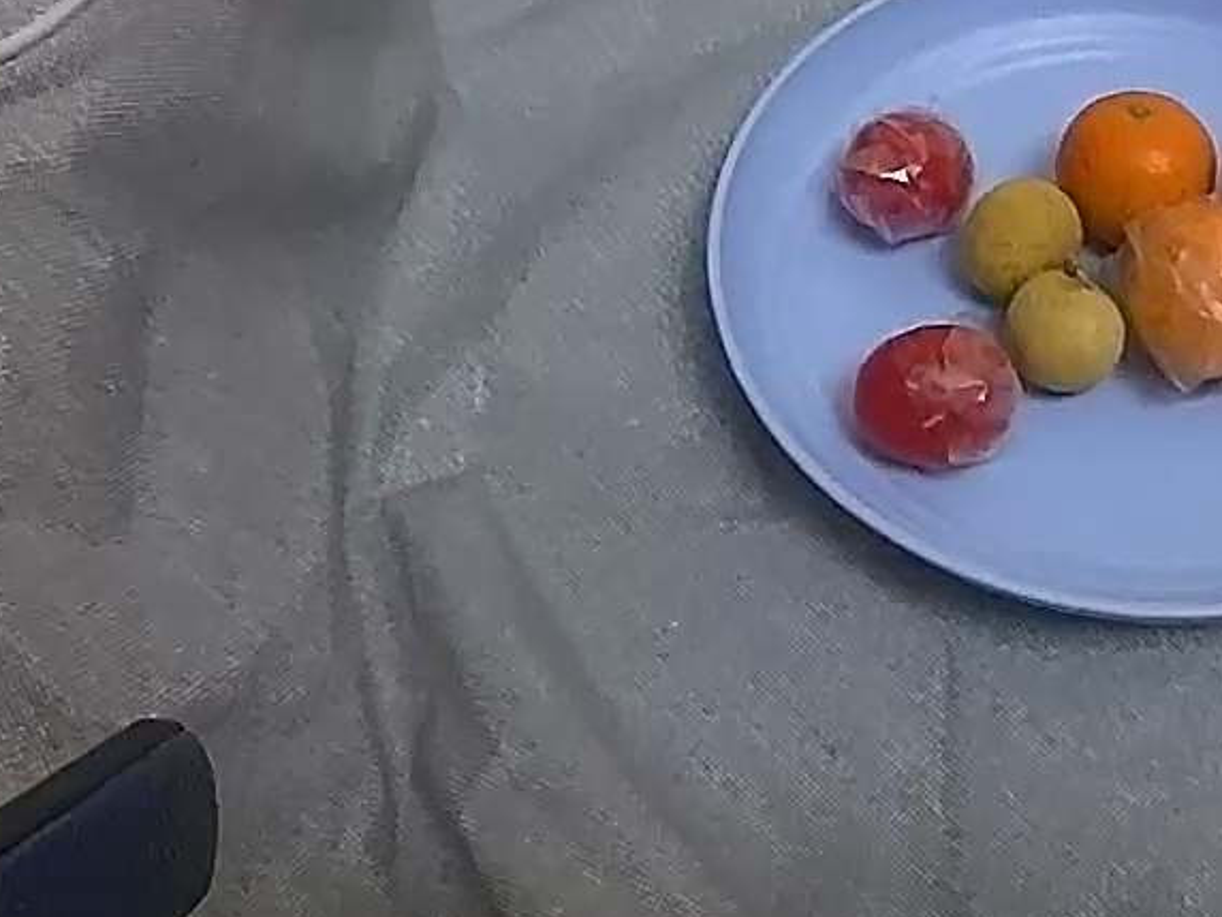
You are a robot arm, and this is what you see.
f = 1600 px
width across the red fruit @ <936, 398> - 35 mm.
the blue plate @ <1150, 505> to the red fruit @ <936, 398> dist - 52 mm.
